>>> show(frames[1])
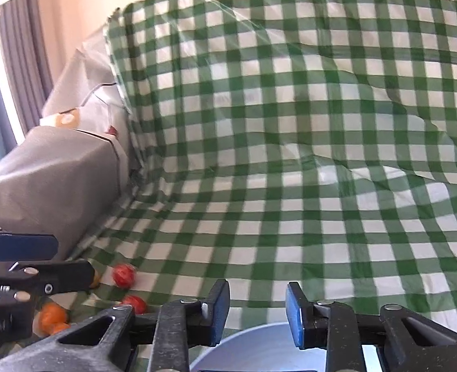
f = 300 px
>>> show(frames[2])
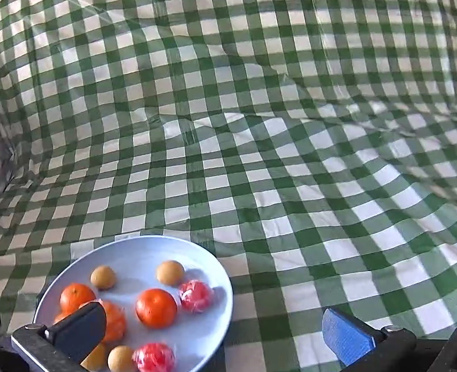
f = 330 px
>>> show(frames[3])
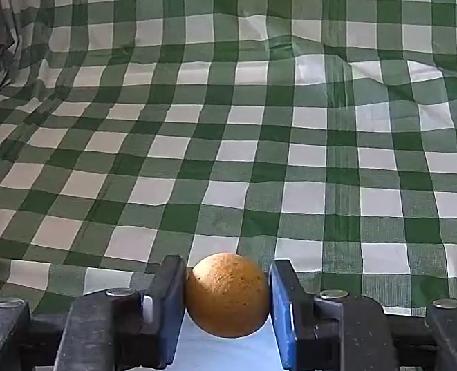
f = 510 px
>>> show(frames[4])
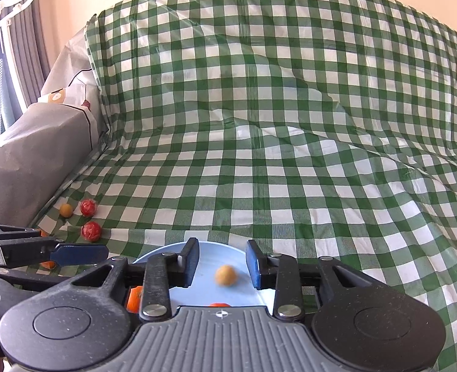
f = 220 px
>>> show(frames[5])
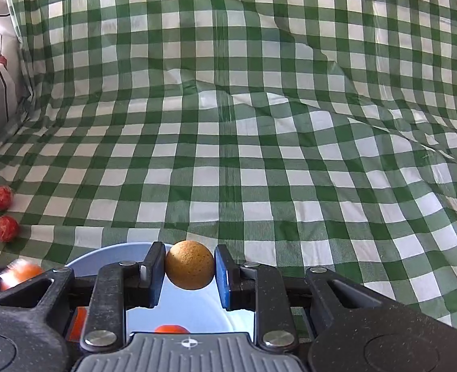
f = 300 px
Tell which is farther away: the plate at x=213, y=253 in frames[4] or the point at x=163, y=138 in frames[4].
the point at x=163, y=138 in frames[4]
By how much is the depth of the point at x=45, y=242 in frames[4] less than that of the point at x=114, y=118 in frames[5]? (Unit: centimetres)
36.0cm
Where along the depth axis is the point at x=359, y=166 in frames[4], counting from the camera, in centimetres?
approx. 40.8cm
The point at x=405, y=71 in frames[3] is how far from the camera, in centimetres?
approx. 49.6cm
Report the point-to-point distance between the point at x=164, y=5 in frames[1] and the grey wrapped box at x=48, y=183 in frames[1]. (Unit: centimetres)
approx. 45.1cm
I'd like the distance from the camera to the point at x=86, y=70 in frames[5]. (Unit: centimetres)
approx. 51.3cm
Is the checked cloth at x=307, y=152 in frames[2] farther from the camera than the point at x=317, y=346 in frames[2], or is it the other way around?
the checked cloth at x=307, y=152 in frames[2]
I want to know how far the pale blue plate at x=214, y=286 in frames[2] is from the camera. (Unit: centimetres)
approx. 31.2cm
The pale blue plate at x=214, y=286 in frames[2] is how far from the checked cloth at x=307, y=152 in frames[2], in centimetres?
approx. 31.3cm
